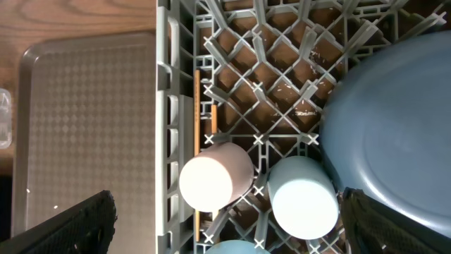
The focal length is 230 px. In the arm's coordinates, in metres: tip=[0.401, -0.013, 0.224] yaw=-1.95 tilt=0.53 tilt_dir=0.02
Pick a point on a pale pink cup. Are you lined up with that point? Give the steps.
Pale pink cup: at (214, 176)
Spot straight below the gripper: (260, 161)
Error right in the picture: about -0.038 m
Error up in the picture: about -0.007 m
Picture right, in the arm's axes = (cos(yaw), sin(yaw)) = (cos(-1.95), sin(-1.95)) = (-0.370, -0.929)
Picture up, in the arm's axes = (-sin(yaw), cos(yaw)) = (0.929, -0.370)
Move = error right * picture right + error up * picture up = -0.038 * (-0.370, -0.929) + (-0.007) * (0.929, -0.370) = (0.008, 0.038) m
Goal = tip + move = (0.401, -0.013) + (0.008, 0.038) = (0.409, 0.025) m
Distance to move = sqrt(0.008^2 + 0.038^2) = 0.039 m
Lined up (within 0.02 m)? 0.039 >= 0.02, so no
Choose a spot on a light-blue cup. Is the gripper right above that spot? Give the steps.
Light-blue cup: at (303, 196)
Spot straight below the gripper: (260, 161)
Error right in the picture: about 0.044 m
Error up in the picture: about -0.022 m
Picture right, in the arm's axes = (cos(yaw), sin(yaw)) = (cos(-1.95), sin(-1.95)) = (-0.370, -0.929)
Picture up, in the arm's axes = (-sin(yaw), cos(yaw)) = (0.929, -0.370)
Move = error right * picture right + error up * picture up = 0.044 * (-0.370, -0.929) + (-0.022) * (0.929, -0.370) = (-0.037, -0.033) m
Goal = tip + move = (0.401, -0.013) + (-0.037, -0.033) = (0.364, -0.046) m
Distance to move = sqrt((-0.037)^2 + (-0.033)^2) = 0.050 m
Lined up (within 0.02 m)? 0.050 >= 0.02, so no
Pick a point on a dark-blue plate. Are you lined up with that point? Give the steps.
Dark-blue plate: at (394, 134)
Spot straight below the gripper: (260, 161)
Error right in the picture: about 0.120 m
Error up in the picture: about 0.033 m
Picture right, in the arm's axes = (cos(yaw), sin(yaw)) = (cos(-1.95), sin(-1.95)) = (-0.370, -0.929)
Picture up, in the arm's axes = (-sin(yaw), cos(yaw)) = (0.929, -0.370)
Move = error right * picture right + error up * picture up = 0.120 * (-0.370, -0.929) + 0.033 * (0.929, -0.370) = (-0.014, -0.124) m
Goal = tip + move = (0.401, -0.013) + (-0.014, -0.124) = (0.387, -0.137) m
Distance to move = sqrt((-0.014)^2 + (-0.124)^2) = 0.125 m
Lined up (within 0.02 m)? 0.125 >= 0.02, so no
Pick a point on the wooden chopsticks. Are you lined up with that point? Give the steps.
Wooden chopsticks: at (196, 112)
Spot straight below the gripper: (260, 161)
Error right in the picture: about -0.089 m
Error up in the picture: about 0.066 m
Picture right, in the arm's axes = (cos(yaw), sin(yaw)) = (cos(-1.95), sin(-1.95)) = (-0.370, -0.929)
Picture up, in the arm's axes = (-sin(yaw), cos(yaw)) = (0.929, -0.370)
Move = error right * picture right + error up * picture up = -0.089 * (-0.370, -0.929) + 0.066 * (0.929, -0.370) = (0.094, 0.058) m
Goal = tip + move = (0.401, -0.013) + (0.094, 0.058) = (0.495, 0.045) m
Distance to move = sqrt(0.094^2 + 0.058^2) = 0.110 m
Lined up (within 0.02 m)? 0.110 >= 0.02, so no
